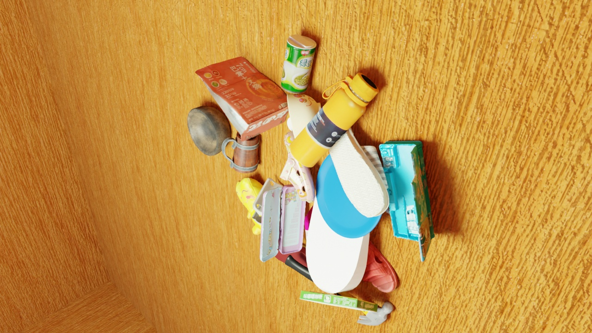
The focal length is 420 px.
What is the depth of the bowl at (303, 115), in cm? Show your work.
Edge pixels: (297, 93), (296, 135)
Actual size ≈ 10.2 cm
Apparent size = √((297 - 296)² + (135 - 93)²) = 42 px
Distance from the camera = focal length × actual size / apparent size = 420 × 10.2 / 42 = 102.0 cm
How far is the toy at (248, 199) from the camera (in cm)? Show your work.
Edge pixels: (255, 179), (256, 235)
Actual size ≈ 17.5 cm
Apparent size = √((256 - 255)² + (235 - 179)²) = 56 px
Distance from the camera = focal length × actual size / apparent size = 420 × 17.5 / 56 = 131.2 cm
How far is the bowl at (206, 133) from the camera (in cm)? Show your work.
Edge pixels: (209, 106), (209, 155)
Actual size ≈ 16.0 cm
Apparent size = 155 - 106 = 49 px
Distance from the camera = focal length × actual size / apparent size = 420 × 16.0 / 49 = 137.1 cm
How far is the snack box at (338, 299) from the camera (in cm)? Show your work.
Edge pixels: (300, 294), (378, 307)
Actual size ≈ 21.1 cm
Apparent size = √((378 - 300)² + (307 - 294)²) = 79 px
Distance from the camera = focal length × actual size / apparent size = 420 × 21.1 / 79 = 112.2 cm
